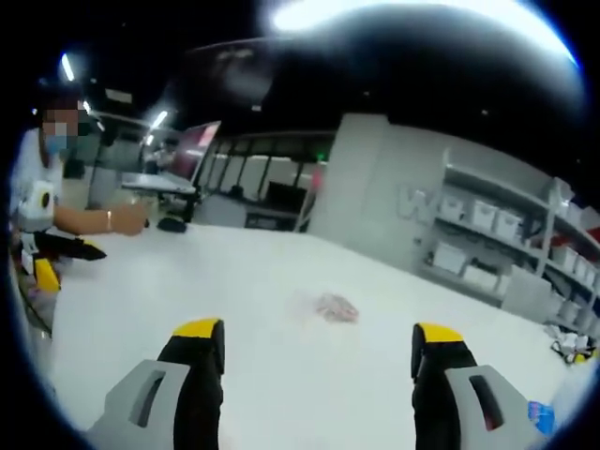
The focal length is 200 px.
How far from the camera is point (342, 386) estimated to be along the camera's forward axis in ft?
0.589

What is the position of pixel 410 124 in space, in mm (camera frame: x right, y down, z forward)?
(1565, -1741, 2567)

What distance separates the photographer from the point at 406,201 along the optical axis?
2682mm

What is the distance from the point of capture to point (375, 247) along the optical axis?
111.09 inches

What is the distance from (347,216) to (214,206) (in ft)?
6.332

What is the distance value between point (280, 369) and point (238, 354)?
2.07 inches

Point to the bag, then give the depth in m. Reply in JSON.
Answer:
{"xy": [336, 307], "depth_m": 0.354}

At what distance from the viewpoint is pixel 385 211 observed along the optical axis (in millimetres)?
2809

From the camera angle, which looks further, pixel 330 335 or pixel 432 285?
pixel 432 285

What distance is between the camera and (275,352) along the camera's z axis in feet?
0.708

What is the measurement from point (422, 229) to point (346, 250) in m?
2.012

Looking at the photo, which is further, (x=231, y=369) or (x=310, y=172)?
(x=310, y=172)

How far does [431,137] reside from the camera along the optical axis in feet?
8.042

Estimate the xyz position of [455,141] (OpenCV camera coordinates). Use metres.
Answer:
(2.214, -1.422, 2.253)

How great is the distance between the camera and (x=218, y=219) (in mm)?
2417

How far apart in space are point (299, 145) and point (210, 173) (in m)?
2.749

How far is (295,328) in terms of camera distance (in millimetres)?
282

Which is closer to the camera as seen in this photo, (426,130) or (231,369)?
(231,369)
